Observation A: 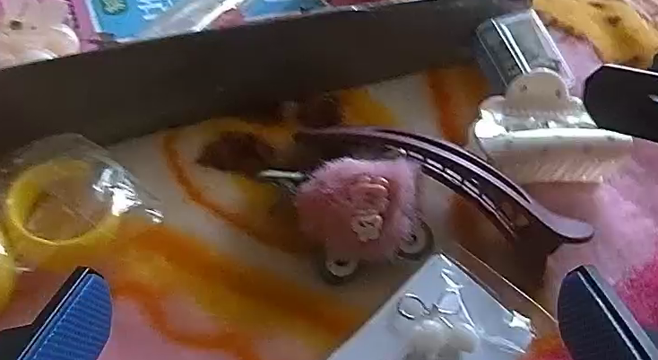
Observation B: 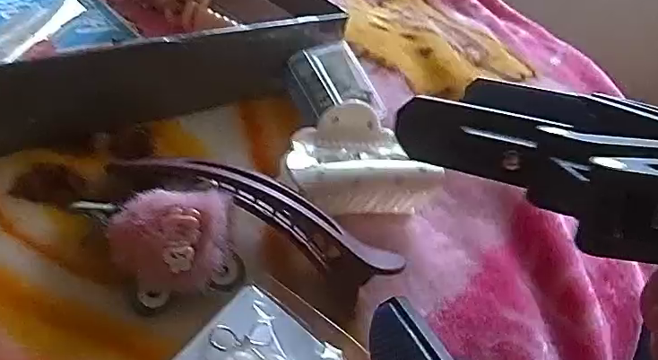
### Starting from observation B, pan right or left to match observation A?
left

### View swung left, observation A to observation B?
no

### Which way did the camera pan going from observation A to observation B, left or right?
right

